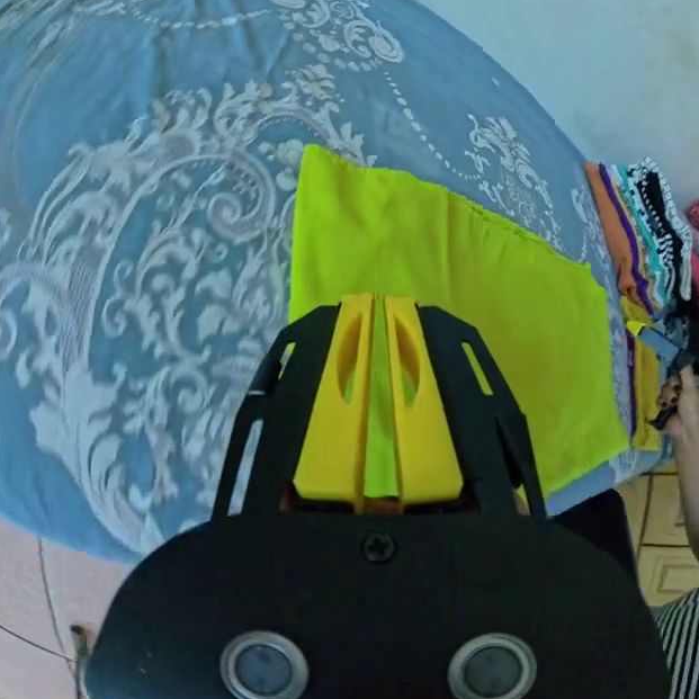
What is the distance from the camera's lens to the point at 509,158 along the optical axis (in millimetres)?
602

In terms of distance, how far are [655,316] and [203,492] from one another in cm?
169.5

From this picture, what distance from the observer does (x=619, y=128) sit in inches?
31.30

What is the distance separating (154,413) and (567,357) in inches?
26.97

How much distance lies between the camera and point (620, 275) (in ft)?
2.688

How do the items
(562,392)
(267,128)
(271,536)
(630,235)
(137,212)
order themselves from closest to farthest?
(271,536) → (137,212) → (267,128) → (562,392) → (630,235)

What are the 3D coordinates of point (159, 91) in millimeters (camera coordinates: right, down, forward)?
(-246, -303, 266)

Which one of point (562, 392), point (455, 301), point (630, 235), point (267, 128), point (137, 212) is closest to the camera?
point (137, 212)

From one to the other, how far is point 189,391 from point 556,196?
968 mm

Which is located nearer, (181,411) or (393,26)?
(181,411)

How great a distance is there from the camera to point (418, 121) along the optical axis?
0.465 metres

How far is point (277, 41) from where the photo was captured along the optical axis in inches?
13.82

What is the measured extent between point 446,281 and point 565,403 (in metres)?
0.367

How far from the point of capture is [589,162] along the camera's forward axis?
0.908m

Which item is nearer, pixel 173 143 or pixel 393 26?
pixel 173 143

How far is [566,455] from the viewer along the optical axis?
0.497 meters

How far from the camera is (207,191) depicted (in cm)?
29.2

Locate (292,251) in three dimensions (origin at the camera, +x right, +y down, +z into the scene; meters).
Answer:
(-0.063, -0.103, 0.325)

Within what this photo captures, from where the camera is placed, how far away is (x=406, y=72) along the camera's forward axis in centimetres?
47.9

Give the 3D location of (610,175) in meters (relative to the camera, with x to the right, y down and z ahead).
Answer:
(1.021, -0.658, 0.841)

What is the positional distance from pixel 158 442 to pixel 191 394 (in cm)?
5.3

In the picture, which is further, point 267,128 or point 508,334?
point 508,334

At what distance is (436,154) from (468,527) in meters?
0.575
